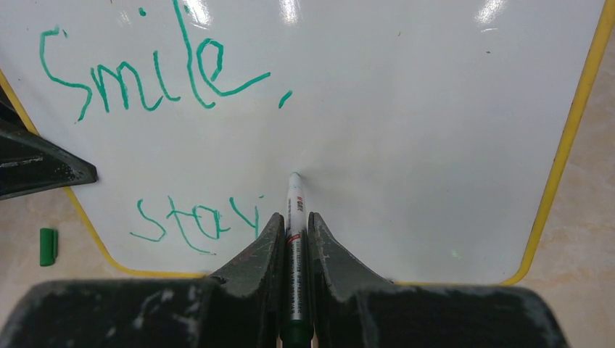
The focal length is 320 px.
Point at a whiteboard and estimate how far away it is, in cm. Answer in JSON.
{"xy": [400, 98], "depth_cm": 18.3}
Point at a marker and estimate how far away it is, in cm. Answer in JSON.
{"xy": [297, 329], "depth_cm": 8.6}
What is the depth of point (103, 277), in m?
0.320
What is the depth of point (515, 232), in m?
0.224
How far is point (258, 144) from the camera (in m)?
0.207
